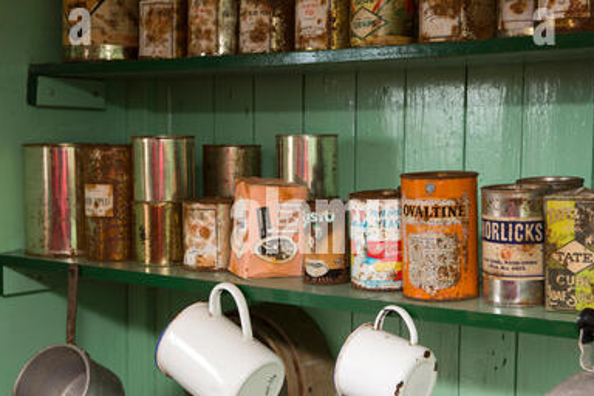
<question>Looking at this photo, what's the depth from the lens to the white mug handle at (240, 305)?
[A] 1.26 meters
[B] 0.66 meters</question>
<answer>[A]</answer>
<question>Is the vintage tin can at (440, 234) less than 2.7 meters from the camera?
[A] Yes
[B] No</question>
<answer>[A]</answer>
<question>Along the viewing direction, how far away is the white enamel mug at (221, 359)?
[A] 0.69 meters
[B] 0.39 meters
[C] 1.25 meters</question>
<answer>[C]</answer>
